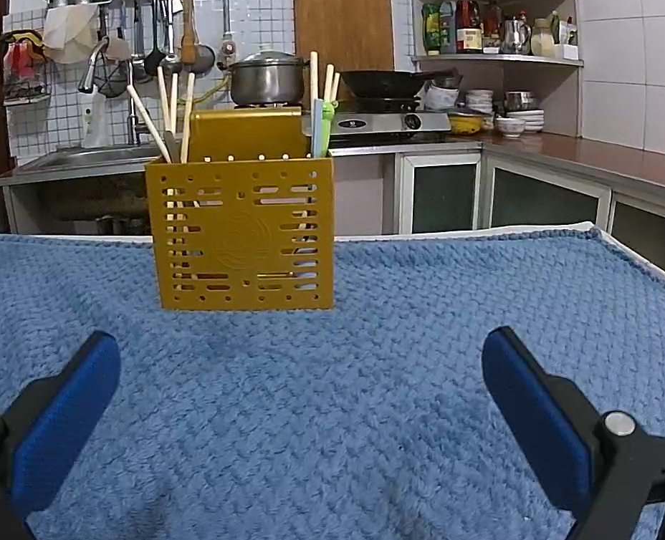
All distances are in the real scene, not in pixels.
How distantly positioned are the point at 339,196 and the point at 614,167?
81.7 centimetres

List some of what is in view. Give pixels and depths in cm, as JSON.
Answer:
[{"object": "table", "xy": [369, 447], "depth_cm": 23.2}, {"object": "green utensil", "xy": [325, 126], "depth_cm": 36.9}]

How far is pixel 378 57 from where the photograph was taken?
1.711 meters

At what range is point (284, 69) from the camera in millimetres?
1274

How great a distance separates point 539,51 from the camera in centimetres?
145.8

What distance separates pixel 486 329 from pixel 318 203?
0.172 metres

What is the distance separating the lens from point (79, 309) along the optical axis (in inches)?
14.05

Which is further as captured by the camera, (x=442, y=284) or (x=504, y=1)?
(x=504, y=1)

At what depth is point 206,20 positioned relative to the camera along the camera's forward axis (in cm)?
146.0

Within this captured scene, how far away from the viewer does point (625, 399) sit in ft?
0.801

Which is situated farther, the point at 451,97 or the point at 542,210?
the point at 451,97

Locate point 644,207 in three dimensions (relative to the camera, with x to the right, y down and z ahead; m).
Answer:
(0.715, -0.110, 0.817)

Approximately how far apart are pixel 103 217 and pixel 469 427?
4.025 ft

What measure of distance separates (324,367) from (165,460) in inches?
5.10

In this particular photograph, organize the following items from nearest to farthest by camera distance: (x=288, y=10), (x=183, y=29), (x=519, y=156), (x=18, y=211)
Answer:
1. (x=18, y=211)
2. (x=519, y=156)
3. (x=183, y=29)
4. (x=288, y=10)

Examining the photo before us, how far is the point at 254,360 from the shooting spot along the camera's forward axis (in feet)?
1.009

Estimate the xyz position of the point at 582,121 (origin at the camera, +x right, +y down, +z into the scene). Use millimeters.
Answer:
(1054, -569, 1543)

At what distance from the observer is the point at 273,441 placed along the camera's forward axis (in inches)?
9.28
